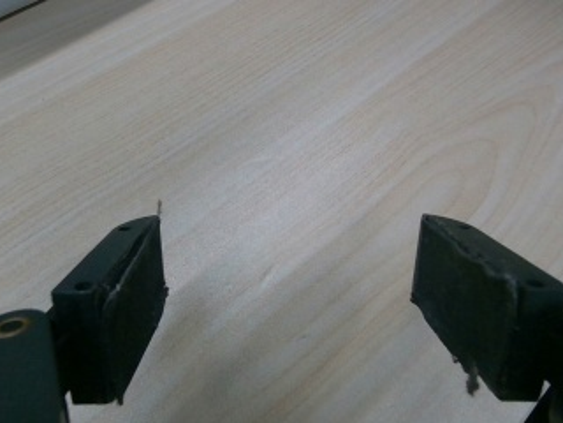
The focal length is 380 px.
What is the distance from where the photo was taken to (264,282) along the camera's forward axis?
12.3cm

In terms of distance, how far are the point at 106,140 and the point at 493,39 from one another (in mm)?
179

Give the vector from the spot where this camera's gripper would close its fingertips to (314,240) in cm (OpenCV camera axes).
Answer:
(0.8, 0.2, 1.7)

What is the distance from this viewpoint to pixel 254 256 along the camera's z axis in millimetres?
127

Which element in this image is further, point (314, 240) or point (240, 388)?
point (314, 240)

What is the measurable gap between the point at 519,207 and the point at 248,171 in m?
0.101

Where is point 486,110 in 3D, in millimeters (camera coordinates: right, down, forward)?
(86, -42, 164)

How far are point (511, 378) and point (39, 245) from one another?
0.131m

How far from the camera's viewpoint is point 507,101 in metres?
0.168

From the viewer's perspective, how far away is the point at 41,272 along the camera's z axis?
4.60 inches

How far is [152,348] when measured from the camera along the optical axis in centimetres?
11.1

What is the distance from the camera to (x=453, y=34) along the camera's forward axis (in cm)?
18.3

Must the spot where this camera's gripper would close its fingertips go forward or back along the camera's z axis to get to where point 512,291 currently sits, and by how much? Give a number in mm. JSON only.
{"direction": "back", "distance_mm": 52}

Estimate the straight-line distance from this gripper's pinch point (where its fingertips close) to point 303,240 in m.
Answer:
0.018

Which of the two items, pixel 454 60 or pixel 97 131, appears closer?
pixel 97 131

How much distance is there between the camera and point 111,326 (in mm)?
65

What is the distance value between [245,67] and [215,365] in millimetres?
118

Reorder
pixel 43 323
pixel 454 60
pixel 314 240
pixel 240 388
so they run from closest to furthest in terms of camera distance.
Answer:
pixel 43 323
pixel 240 388
pixel 314 240
pixel 454 60

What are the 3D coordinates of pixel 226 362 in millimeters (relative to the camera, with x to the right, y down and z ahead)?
(-17, 44, 112)

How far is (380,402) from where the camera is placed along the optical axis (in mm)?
112

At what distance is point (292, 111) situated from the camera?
0.154 m

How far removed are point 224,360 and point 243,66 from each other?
0.384ft

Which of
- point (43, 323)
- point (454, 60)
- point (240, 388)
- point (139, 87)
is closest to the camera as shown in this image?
point (43, 323)

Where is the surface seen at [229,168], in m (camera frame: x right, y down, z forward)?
(-0.019, -0.016, 0.140)

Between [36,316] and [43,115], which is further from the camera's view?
[43,115]

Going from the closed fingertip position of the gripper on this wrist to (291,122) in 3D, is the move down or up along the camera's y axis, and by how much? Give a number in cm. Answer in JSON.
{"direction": "up", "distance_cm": 4.3}

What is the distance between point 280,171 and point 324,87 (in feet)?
0.152
